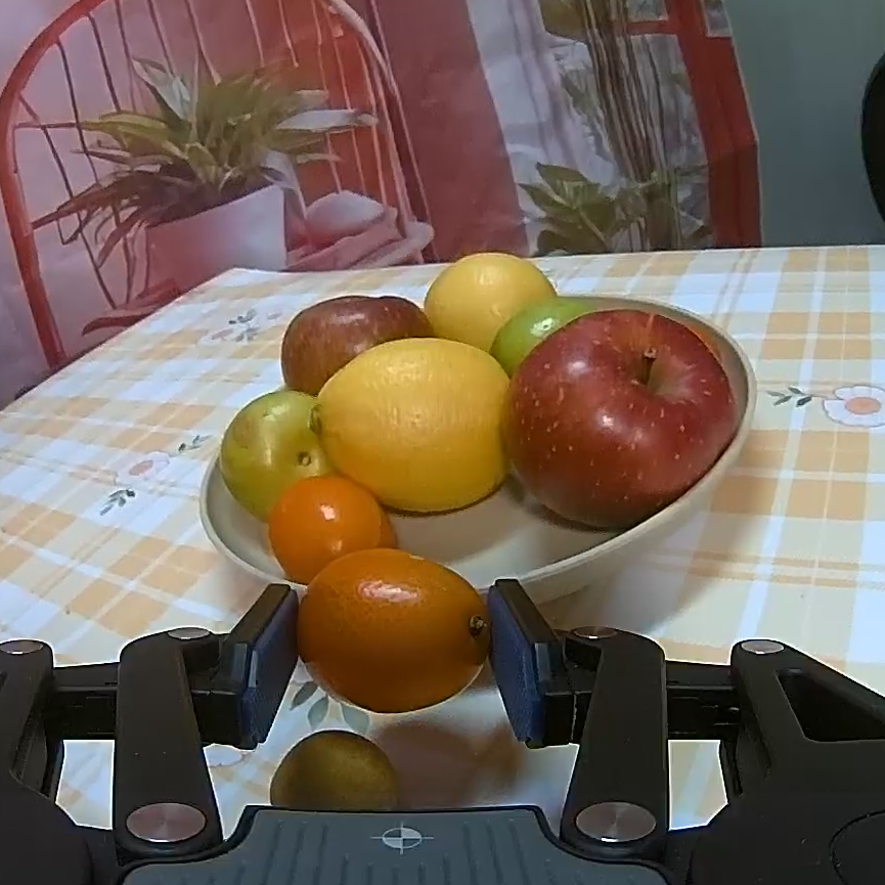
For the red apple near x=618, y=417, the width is 0.066 m.
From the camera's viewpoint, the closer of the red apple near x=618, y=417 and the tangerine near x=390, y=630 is the tangerine.
